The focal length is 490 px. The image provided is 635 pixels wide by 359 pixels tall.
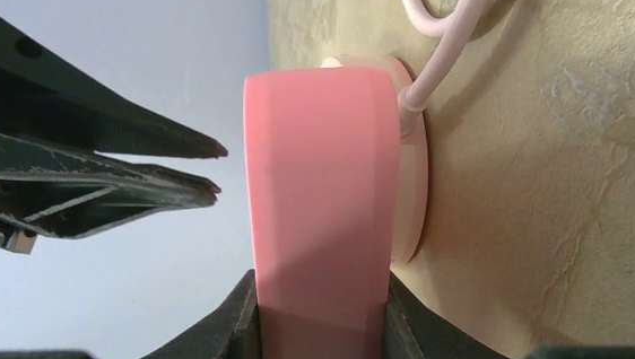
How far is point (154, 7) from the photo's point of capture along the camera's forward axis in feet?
2.251

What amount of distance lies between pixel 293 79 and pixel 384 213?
0.103 feet

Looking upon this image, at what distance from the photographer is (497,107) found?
143 millimetres

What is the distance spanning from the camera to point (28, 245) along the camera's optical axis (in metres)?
0.218

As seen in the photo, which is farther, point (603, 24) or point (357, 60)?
point (357, 60)

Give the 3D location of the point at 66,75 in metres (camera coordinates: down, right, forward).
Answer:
(-0.039, -0.094, 0.186)

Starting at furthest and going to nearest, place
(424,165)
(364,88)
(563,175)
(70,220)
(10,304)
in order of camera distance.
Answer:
(10,304) > (70,220) > (424,165) > (563,175) > (364,88)

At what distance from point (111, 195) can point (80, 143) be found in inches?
0.97

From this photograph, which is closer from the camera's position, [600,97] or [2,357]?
[2,357]

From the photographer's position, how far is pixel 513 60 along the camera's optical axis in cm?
13.5

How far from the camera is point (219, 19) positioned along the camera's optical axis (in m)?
0.703

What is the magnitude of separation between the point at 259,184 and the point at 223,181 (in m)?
0.641

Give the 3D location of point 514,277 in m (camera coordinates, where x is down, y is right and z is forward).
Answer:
(0.028, 0.056, 0.136)

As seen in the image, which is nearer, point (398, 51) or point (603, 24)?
point (603, 24)

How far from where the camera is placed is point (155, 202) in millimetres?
200

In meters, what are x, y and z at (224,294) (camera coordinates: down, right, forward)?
(0.173, -0.140, 0.740)

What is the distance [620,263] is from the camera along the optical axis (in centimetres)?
9.9

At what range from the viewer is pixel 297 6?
1.519 ft

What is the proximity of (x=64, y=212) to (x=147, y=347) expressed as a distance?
585 millimetres

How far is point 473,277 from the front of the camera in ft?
0.524

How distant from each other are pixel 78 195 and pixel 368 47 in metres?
0.156

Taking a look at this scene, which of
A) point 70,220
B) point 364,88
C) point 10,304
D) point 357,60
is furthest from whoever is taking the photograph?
point 10,304

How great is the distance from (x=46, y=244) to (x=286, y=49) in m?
0.443
